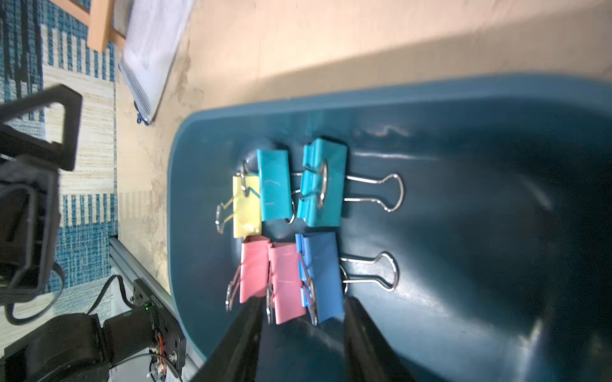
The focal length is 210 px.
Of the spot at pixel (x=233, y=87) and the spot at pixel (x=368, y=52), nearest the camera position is the spot at pixel (x=368, y=52).
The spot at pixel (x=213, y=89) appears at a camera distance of 248 mm.
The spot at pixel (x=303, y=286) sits 156 mm from the camera.
